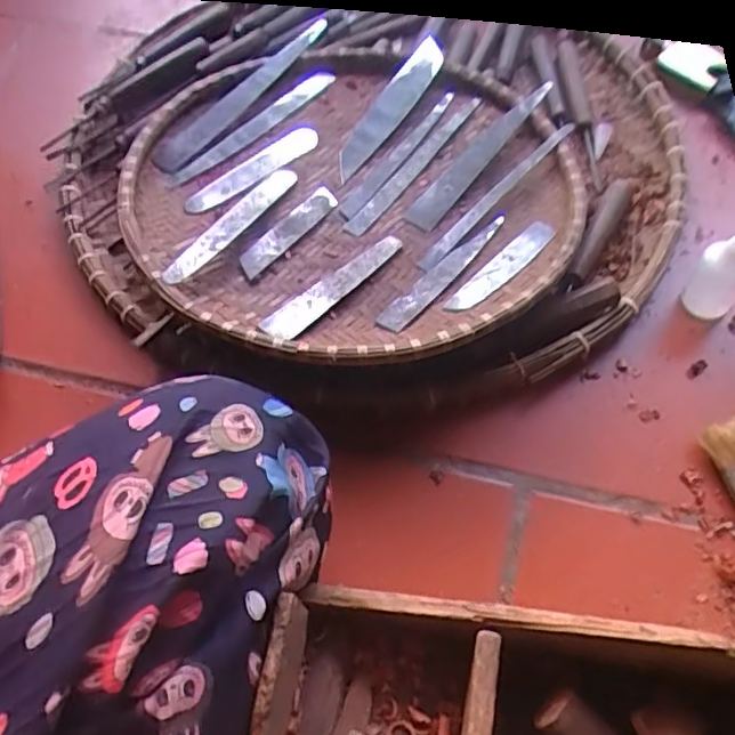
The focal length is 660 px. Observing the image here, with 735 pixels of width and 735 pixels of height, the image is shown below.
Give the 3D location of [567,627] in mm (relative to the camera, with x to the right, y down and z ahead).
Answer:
(92, 119, 302)

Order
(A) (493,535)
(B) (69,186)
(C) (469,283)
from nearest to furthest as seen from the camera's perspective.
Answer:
1. (A) (493,535)
2. (C) (469,283)
3. (B) (69,186)

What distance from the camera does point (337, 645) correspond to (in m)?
0.347

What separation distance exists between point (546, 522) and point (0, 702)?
12.07 inches

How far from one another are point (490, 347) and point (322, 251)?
140mm

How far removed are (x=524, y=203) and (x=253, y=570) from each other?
342 millimetres

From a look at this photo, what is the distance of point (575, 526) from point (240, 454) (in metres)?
0.231

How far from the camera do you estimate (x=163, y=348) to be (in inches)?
18.66

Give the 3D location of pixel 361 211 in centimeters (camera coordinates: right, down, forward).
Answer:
(-0.5, -11.8, 50.0)

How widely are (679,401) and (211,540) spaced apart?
0.340 metres

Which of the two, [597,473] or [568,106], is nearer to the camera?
[597,473]

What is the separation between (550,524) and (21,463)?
0.306 meters

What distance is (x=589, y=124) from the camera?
0.577 metres

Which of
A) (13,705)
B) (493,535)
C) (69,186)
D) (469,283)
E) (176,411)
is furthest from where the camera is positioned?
(69,186)

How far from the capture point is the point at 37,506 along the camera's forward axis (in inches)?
11.47

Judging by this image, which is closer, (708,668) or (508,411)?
(708,668)

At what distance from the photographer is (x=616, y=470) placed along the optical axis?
17.20 inches

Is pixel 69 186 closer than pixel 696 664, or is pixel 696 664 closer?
pixel 696 664

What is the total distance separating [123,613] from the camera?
10.61 inches

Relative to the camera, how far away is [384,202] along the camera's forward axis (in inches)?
19.88

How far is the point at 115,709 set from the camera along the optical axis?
0.264m

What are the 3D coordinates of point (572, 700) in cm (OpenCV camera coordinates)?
(9.6, 15.5, 30.9)

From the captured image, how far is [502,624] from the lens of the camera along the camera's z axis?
1.015 ft
